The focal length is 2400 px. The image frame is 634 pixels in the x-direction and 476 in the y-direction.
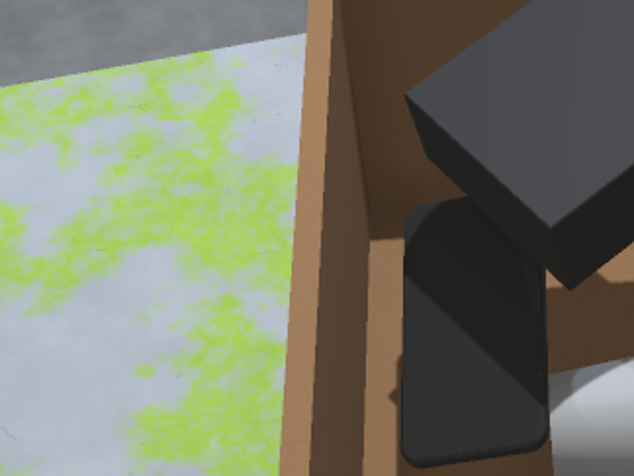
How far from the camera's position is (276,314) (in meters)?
1.29

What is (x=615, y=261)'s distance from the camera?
50.66 inches

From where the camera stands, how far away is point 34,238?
4.478ft

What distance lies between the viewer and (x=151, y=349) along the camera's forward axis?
4.220ft

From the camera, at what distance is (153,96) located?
4.746 ft

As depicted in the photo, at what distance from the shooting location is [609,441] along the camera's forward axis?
1117mm
